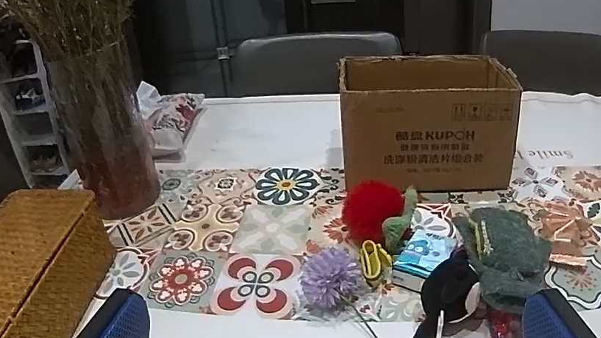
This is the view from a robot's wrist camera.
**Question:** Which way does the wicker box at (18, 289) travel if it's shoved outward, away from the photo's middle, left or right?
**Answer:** left

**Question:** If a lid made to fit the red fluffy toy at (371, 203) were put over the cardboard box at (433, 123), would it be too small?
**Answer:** yes

